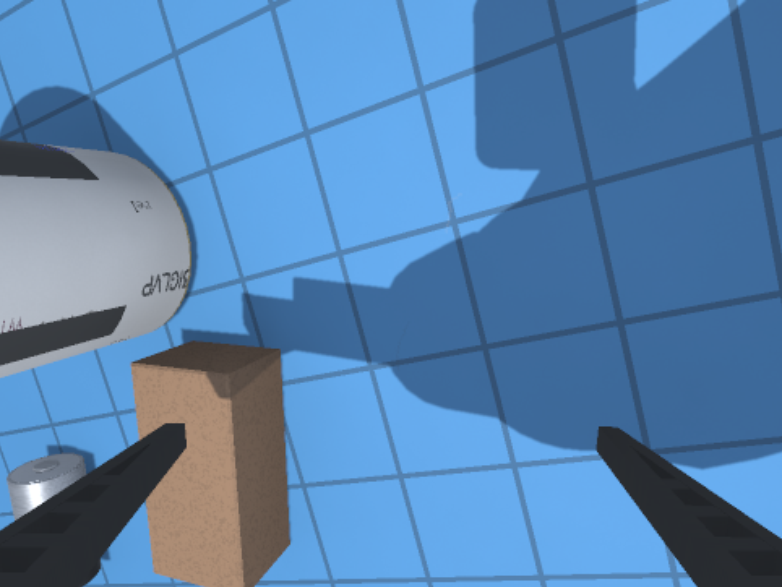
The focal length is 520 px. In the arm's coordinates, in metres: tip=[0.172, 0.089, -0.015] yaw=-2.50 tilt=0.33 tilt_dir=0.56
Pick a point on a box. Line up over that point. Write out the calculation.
Box: at (223, 464)
Going straight down, the gripper lands at: (431, 388)
Error right in the picture ~ -0.056 m
Error up in the picture ~ -0.022 m
Picture right, in the arm's axes = (cos(yaw), sin(yaw)) = (cos(-2.50), sin(-2.50)) = (-0.801, -0.598)
Picture up, in the arm's axes = (-sin(yaw), cos(yaw)) = (0.598, -0.801)
Move = error right * picture right + error up * picture up = -0.056 * (-0.801, -0.598) + (-0.022) * (0.598, -0.801) = (0.032, 0.051) m
Goal = tip + move = (0.172, 0.089) + (0.032, 0.051) = (0.204, 0.140) m
Length of the move = sqrt(0.032**2 + 0.051**2) = 0.060 m
Already lined up (within 0.02 m)? 0.060 >= 0.02, so no
